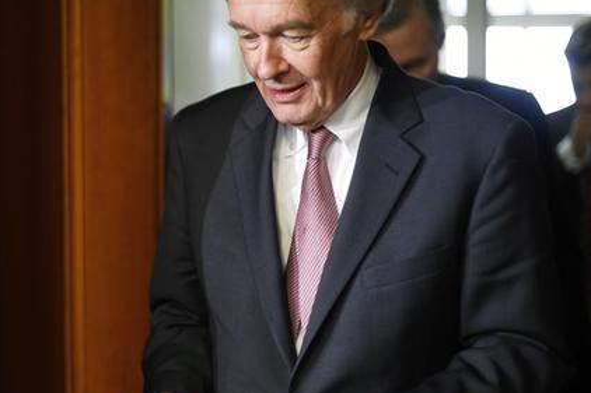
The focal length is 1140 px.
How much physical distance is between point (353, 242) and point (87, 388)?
0.98m

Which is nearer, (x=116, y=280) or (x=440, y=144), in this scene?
(x=440, y=144)

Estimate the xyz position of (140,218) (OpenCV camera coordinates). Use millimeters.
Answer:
(-314, 46, 2308)

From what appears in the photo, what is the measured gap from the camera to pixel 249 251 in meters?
1.63

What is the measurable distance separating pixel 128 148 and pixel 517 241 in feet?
3.16

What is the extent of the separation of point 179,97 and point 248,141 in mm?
1010

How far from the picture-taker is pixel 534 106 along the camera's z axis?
7.84 feet

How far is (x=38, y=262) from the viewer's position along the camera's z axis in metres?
2.28

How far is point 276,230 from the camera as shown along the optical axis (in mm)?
1627

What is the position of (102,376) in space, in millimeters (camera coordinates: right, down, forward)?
(-396, 372, 2331)

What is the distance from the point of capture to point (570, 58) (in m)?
3.29

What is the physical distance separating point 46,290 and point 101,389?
235 millimetres

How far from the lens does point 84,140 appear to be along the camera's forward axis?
7.46ft

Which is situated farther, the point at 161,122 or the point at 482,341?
the point at 161,122

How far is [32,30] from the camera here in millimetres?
2232

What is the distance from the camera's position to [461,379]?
1550 mm

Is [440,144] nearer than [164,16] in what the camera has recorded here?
Yes

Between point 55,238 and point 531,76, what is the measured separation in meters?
1.84

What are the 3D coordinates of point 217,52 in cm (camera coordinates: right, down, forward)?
(-22, -41, 323)

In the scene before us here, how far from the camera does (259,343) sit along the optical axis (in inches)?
64.1

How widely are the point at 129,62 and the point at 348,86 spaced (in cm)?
73
